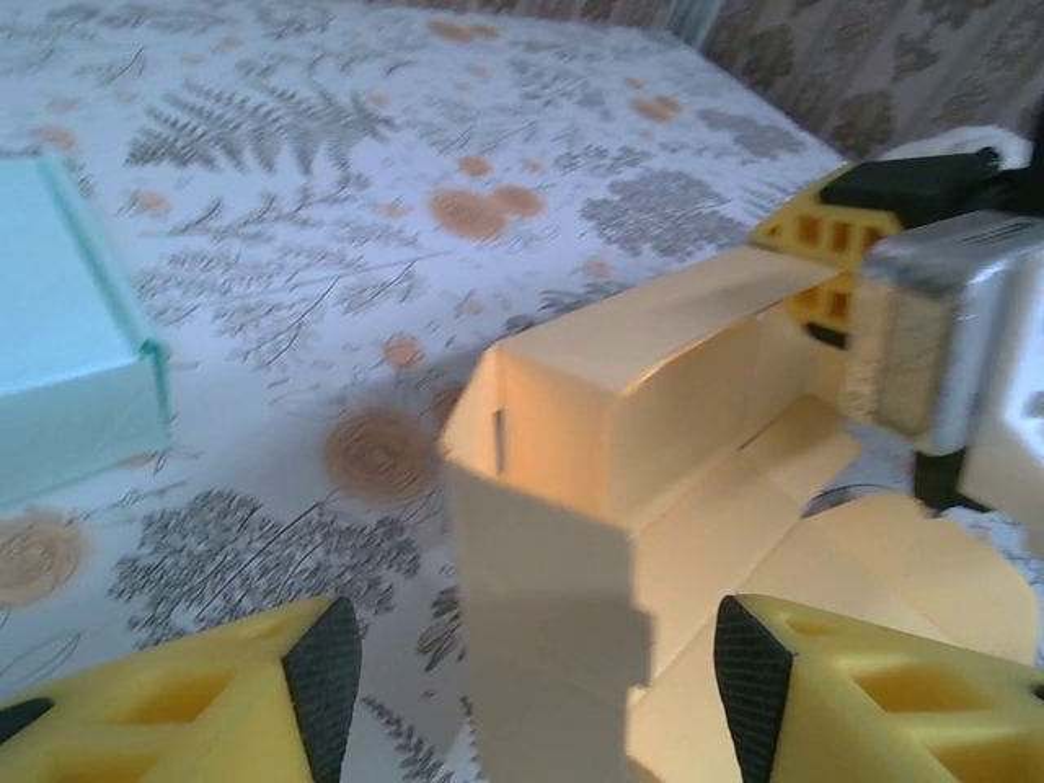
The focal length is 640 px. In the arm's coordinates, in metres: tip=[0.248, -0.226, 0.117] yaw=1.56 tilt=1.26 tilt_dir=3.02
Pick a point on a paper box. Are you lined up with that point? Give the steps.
Paper box: pixel (640, 447)
Going straight down, the gripper lands: below the image
Offset right in the image ≈ 0.063 m
Offset up in the image ≈ 0.105 m
Image right, in the arm's axes = (cos(yaw), sin(yaw)) = (cos(1.56), sin(1.56)) = (0.011, 1.000)
Image up, in the arm's axes = (-sin(yaw), cos(yaw)) = (-1.000, 0.011)
Move = offset right × image right + offset up × image up = 0.063 × (0.011, 1.000) + 0.105 × (-1.000, 0.011) = (-0.104, 0.064) m
New position = tip + move = (0.248, -0.226) + (-0.104, 0.064) = (0.144, -0.162) m
Distance to move = √((-0.104)² + 0.064²) = 0.122 m
Lined up (within 0.02 m)? 0.122 ≥ 0.02, so no
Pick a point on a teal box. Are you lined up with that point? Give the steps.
Teal box: pixel (82, 351)
Going straight down, the gripper lands: below the image
Offset right in the image ≈ -0.110 m
Offset up in the image ≈ 0.088 m
Image right, in the arm's axes = (cos(yaw), sin(yaw)) = (cos(1.56), sin(1.56)) = (0.011, 1.000)
Image up, in the arm's axes = (-sin(yaw), cos(yaw)) = (-1.000, 0.011)
Move = offset right × image right + offset up × image up = -0.110 × (0.011, 1.000) + 0.088 × (-1.000, 0.011) = (-0.089, -0.109) m
New position = tip + move = (0.248, -0.226) + (-0.089, -0.109) = (0.159, -0.335) m
Distance to move = √((-0.089)² + (-0.109)²) = 0.141 m
Lined up (within 0.02 m)? 0.141 ≥ 0.02, so no
